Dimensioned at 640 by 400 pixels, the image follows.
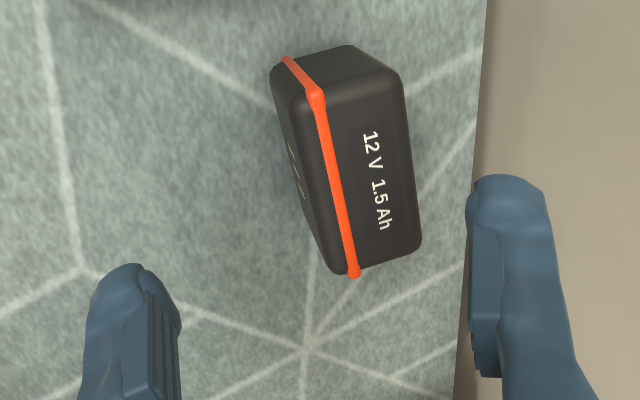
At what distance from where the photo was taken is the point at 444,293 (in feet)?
0.840

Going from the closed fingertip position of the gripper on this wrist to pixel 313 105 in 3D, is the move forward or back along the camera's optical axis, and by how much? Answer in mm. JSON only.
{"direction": "forward", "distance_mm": 19}

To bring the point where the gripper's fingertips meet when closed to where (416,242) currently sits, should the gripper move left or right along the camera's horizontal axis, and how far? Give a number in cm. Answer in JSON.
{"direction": "right", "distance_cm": 3.5}

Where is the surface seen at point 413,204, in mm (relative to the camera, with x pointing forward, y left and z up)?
(166, -31, -1)

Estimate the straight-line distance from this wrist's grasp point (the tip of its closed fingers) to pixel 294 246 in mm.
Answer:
101

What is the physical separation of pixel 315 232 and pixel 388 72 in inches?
2.42

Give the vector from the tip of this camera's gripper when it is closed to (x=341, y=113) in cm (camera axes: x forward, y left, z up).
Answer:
(2.3, -0.8, 3.9)

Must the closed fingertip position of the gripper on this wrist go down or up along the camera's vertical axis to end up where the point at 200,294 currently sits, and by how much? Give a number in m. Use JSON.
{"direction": "down", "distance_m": 0.028}

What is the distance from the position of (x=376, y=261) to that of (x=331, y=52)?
0.075 metres

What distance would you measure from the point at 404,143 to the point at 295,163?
40 millimetres

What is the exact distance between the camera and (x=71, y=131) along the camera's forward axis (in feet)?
0.587

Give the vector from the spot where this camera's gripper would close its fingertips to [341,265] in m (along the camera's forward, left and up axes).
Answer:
(0.047, -0.009, -0.009)

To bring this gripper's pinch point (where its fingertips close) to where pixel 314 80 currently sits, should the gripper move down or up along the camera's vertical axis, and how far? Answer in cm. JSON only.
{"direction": "up", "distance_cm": 4.9}

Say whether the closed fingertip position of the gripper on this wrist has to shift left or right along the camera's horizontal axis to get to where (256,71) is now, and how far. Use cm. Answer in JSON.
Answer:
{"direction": "left", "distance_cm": 2.2}

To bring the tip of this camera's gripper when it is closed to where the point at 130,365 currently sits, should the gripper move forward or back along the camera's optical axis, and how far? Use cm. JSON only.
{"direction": "back", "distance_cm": 2.8}

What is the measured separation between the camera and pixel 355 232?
16.5cm

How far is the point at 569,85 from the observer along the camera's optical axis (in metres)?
0.185

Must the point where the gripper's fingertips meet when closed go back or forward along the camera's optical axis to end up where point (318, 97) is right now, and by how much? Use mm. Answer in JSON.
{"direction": "forward", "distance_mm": 18}

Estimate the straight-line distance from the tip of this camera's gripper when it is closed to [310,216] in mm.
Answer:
56

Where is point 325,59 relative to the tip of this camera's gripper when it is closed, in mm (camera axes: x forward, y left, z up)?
(47, -3, 61)
